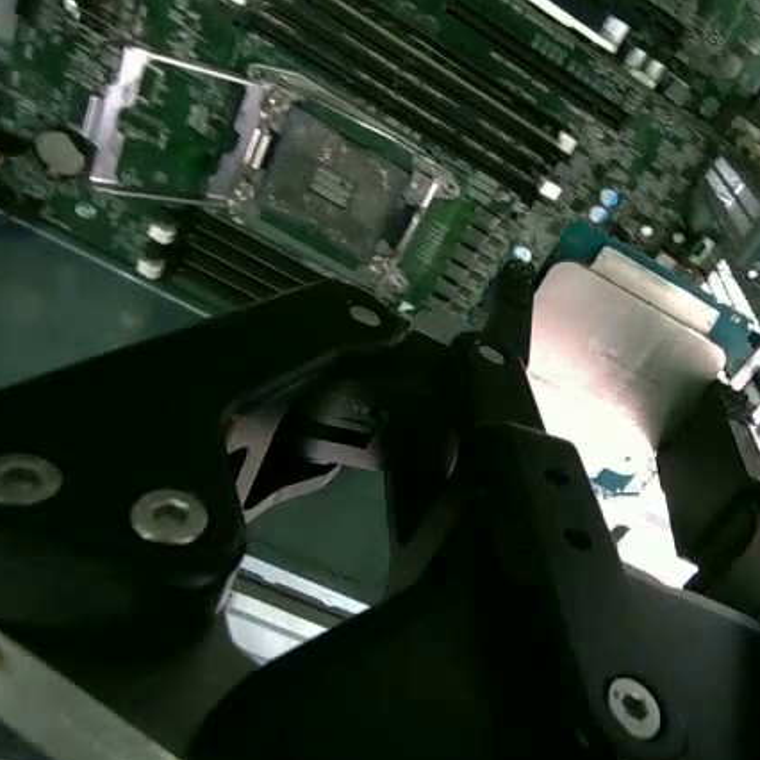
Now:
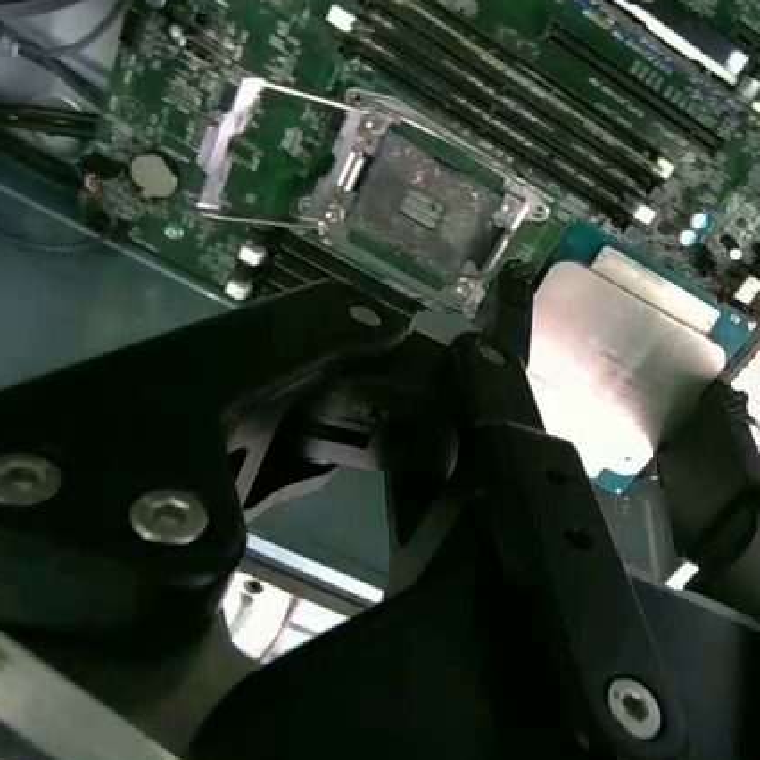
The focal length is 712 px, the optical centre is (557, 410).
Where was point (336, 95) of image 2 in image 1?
[239, 71]
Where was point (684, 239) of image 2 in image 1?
[594, 216]
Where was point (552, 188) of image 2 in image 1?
[460, 165]
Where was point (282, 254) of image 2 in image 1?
[196, 233]
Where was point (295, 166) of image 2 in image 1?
[203, 144]
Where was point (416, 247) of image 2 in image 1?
[329, 225]
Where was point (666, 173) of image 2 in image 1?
[568, 148]
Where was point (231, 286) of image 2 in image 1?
[141, 264]
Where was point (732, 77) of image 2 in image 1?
[612, 45]
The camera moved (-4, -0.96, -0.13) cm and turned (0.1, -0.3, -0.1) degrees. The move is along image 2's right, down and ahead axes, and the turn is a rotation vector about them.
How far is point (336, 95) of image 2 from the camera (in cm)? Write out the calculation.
Same point in image 1: (239, 71)
Lens distortion: small
Without the rotation = (239, 71) rotated by (-0.1, 0.3, 0.1) degrees = (244, 73)
Disparity in x = 244 - 336 = -92 px
Pixels from centre = 244 - 557 = -313 px
Depth = (focal length · move right - pixels from centre · move ahead) / disparity = (712 · (-4) - (-313) · (-0.13)) / (-92) = (-2848 - 40.69) / (-92) = -2888.69 / (-92) = 31.4 cm
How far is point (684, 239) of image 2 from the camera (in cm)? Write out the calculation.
Same point in image 1: (594, 216)
Lens distortion: small
Without the rotation = (594, 216) rotated by (-0.1, 0.3, 0.1) degrees = (598, 217)
Disparity in x = 598 - 684 = -86 px
Pixels from centre = 598 - 557 = 41 px
Depth = (focal length · move right - pixels from centre · move ahead) / disparity = (712 · (-4) - 41 · (-0.13)) / (-86) = (-2848 - (-5.33)) / (-86) = -2842.67 / (-86) = 33.1 cm
